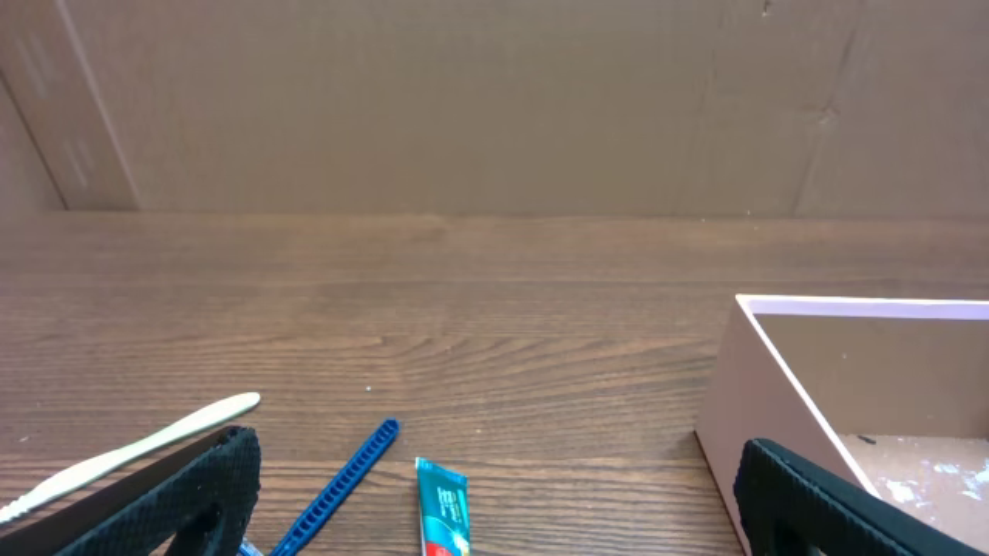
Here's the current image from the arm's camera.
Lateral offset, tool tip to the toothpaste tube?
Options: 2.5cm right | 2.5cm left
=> 2.5cm left
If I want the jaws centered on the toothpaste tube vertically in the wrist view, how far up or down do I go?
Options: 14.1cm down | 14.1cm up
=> 14.1cm down
